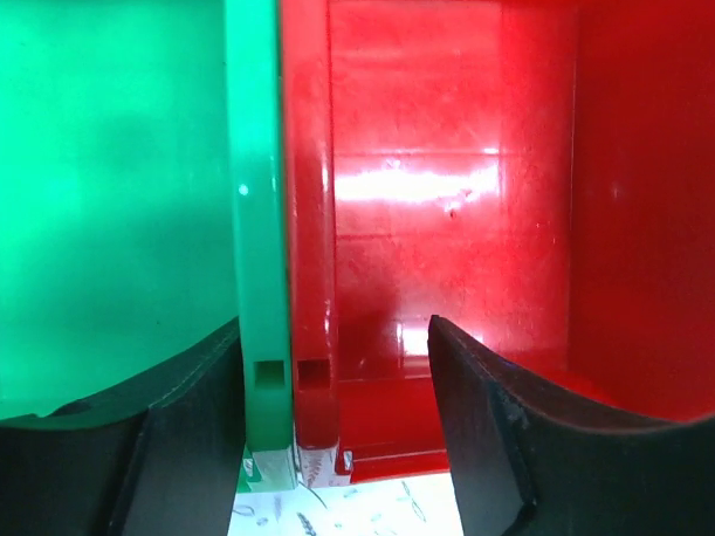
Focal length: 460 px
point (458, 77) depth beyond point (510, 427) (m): 0.092
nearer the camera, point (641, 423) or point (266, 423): point (641, 423)
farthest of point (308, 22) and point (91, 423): point (308, 22)
